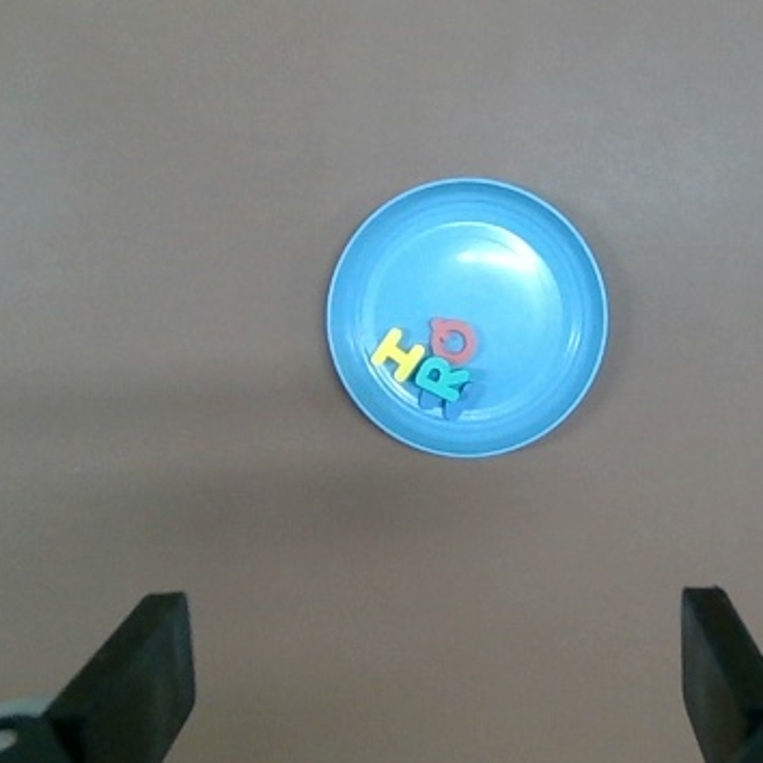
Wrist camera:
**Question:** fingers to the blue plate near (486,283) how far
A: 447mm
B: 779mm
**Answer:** A: 447mm

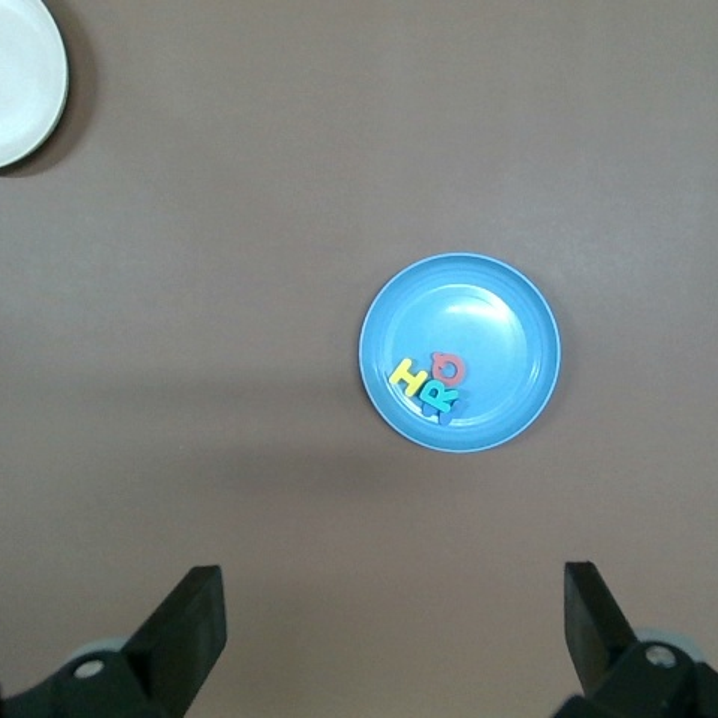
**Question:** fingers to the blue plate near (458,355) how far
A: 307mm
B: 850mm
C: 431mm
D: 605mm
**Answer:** C: 431mm

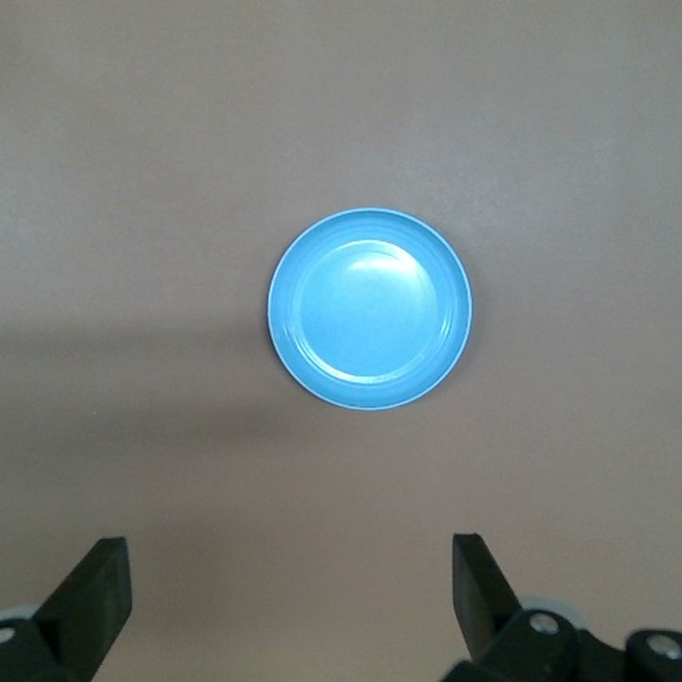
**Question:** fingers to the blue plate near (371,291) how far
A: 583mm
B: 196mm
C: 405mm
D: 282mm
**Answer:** C: 405mm

